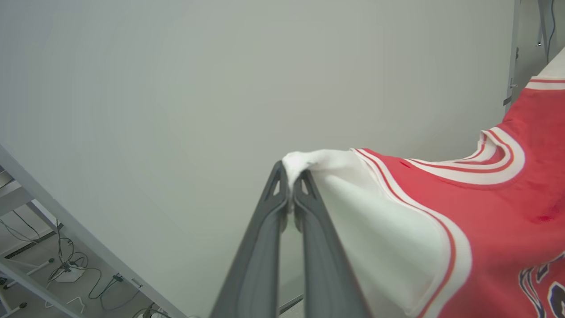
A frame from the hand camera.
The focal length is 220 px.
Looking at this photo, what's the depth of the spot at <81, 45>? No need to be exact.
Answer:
30 centimeters
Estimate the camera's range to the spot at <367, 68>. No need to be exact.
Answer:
46 centimeters
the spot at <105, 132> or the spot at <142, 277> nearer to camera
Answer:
The spot at <105, 132>
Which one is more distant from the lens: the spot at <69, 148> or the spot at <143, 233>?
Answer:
The spot at <143, 233>
